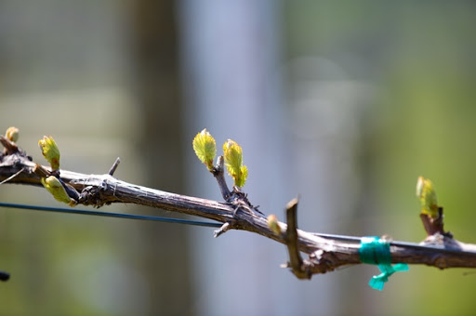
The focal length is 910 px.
Prompt: Estimate the true distance between the twist tie on branch at column 379, row 258 and the green leaf tip at column 235, row 163.
Response: ~7.7 centimetres

Prompt: What distance separates the green leaf tip at column 235, row 163 from the camera?
Response: ~40.7 centimetres

Prompt: Next, the distance between the surface at column 437, row 255 and the surface at column 212, row 210.
Response: ~9.9 centimetres

Prompt: Give the depth of the twist tie on branch at column 379, row 258 relative to the camera.
Response: ~38.3 centimetres

Prompt: Say whether the surface at column 437, row 255 is located less than 19 centimetres from the camera that shot this.
Response: No

Prompt: How far into the scene is the surface at column 422, row 258, counting from the camera?
Response: ~37.7 centimetres

Prompt: If I'm looking through this camera, how far away is the surface at column 235, row 166?
Response: ~40.9 centimetres

